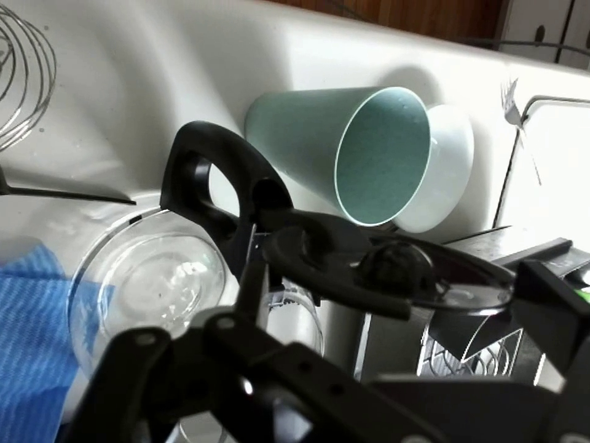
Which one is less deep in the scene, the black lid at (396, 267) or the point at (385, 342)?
black lid at (396, 267)

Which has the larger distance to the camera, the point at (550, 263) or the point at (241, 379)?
point at (550, 263)

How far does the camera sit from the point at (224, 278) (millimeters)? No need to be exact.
394

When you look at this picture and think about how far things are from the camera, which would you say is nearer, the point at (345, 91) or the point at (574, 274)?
point at (345, 91)

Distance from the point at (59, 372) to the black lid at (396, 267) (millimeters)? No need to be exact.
285

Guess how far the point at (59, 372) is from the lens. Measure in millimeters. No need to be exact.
333

